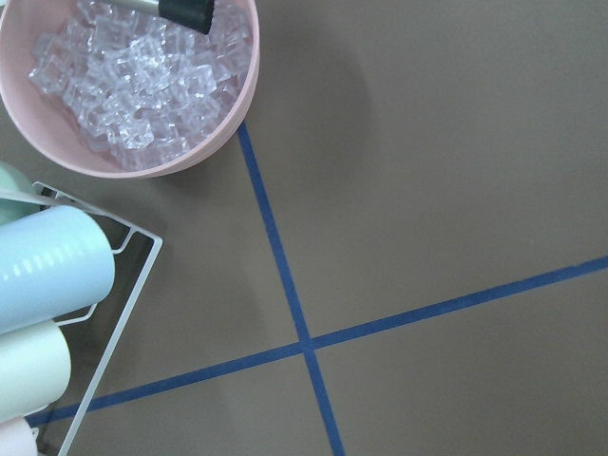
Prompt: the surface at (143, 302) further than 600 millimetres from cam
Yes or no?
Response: No.

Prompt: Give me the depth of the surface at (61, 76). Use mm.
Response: Roughly 348 millimetres.

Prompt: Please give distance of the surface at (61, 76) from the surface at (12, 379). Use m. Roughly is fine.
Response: Roughly 0.23 metres.

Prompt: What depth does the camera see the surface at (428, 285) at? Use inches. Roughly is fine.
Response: Roughly 15 inches.

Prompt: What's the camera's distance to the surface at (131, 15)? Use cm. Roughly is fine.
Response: Roughly 35 centimetres.

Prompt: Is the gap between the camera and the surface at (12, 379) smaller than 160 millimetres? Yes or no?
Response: No.

